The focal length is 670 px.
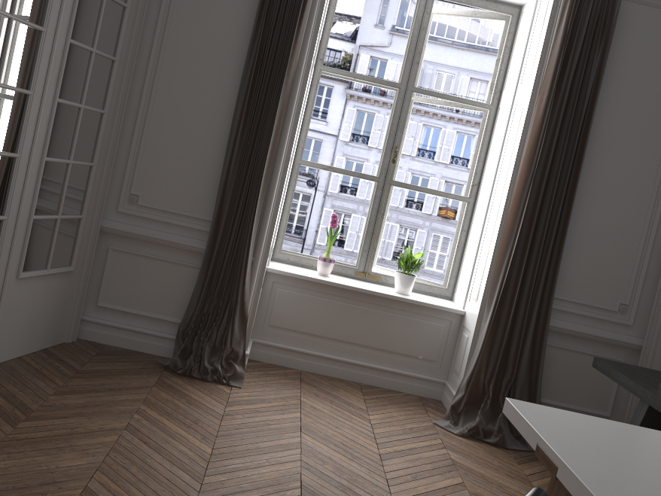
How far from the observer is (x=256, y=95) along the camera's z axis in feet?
14.0

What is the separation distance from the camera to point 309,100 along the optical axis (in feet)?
16.5

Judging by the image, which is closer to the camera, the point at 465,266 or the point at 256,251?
the point at 256,251

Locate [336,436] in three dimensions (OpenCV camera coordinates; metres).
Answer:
(0.03, 1.06, 3.85)

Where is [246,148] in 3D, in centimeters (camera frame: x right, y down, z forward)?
(-55, -66, 435)

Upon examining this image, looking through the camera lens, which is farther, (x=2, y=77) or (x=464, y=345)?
(x=464, y=345)

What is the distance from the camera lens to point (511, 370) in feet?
14.6

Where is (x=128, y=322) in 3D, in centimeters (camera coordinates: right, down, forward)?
(-136, 50, 449)

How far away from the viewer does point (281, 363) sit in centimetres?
491

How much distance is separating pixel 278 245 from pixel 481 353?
67.2 inches

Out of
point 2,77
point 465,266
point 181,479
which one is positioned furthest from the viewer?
point 465,266

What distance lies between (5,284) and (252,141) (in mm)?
1703

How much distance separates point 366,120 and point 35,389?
5.35 meters

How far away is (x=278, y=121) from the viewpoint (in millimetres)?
4257

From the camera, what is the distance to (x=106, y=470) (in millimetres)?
2867

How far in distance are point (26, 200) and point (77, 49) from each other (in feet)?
2.93

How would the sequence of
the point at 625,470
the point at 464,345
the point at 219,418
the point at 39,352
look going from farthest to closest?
the point at 464,345 > the point at 39,352 > the point at 219,418 > the point at 625,470

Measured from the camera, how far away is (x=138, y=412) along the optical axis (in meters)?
3.53

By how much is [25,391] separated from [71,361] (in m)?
0.57

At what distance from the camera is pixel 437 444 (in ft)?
13.5

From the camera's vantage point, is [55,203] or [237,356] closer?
[55,203]

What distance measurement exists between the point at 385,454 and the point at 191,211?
1.97m

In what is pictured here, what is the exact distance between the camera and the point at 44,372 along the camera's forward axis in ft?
12.3
